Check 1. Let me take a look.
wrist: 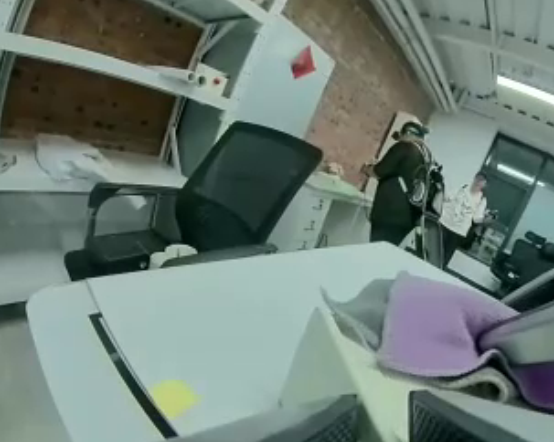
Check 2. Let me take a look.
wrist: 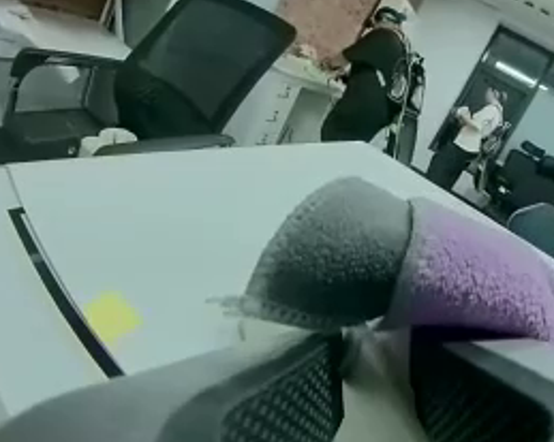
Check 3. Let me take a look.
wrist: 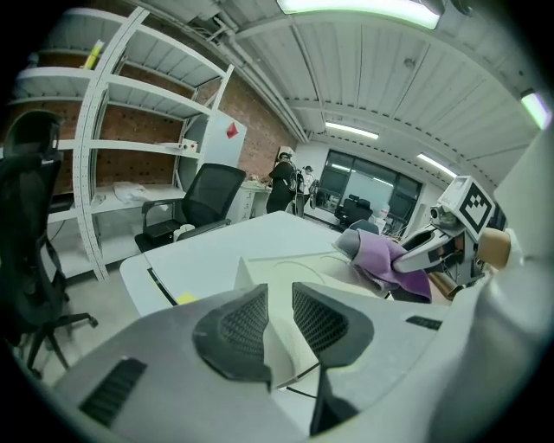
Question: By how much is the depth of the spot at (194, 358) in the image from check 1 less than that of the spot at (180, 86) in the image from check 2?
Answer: 2.2 ft

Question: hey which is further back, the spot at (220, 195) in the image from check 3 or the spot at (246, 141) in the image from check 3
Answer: the spot at (246, 141) in the image from check 3

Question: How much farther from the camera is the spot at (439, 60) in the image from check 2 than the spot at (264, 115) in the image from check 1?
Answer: 7.5 ft

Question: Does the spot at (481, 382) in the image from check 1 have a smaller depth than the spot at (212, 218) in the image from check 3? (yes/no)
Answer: yes

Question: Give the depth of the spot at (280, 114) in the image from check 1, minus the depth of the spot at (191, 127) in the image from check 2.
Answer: 2.4 ft

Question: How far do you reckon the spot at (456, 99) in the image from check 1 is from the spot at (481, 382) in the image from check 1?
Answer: roughly 16.6 ft

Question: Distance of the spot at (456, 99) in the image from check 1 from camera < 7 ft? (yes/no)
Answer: no

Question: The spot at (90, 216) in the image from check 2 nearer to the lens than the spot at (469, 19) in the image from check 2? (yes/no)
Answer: yes

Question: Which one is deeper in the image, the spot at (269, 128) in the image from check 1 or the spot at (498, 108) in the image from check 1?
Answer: the spot at (498, 108) in the image from check 1

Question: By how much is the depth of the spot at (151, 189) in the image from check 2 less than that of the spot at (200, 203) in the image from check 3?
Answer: 2.0 ft

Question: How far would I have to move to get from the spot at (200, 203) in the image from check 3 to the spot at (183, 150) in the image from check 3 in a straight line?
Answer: roughly 1.7 ft

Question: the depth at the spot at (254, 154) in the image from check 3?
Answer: roughly 9.1 ft

